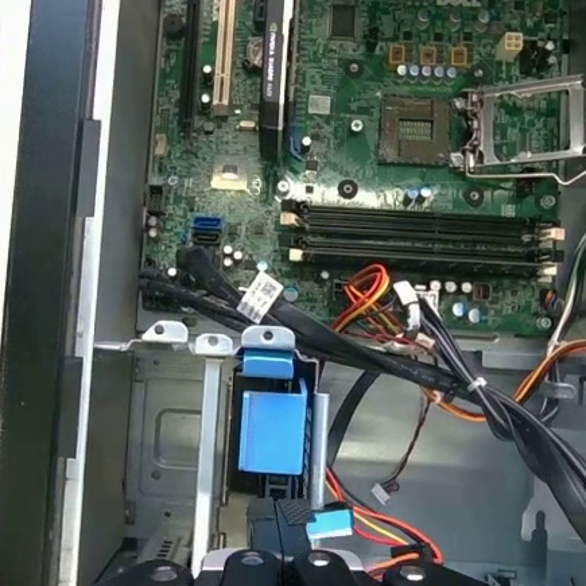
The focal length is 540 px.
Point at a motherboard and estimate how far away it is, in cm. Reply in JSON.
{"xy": [342, 129], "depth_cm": 32.2}
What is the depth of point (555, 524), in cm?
26.4
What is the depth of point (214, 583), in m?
0.107
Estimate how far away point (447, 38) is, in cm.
32.2
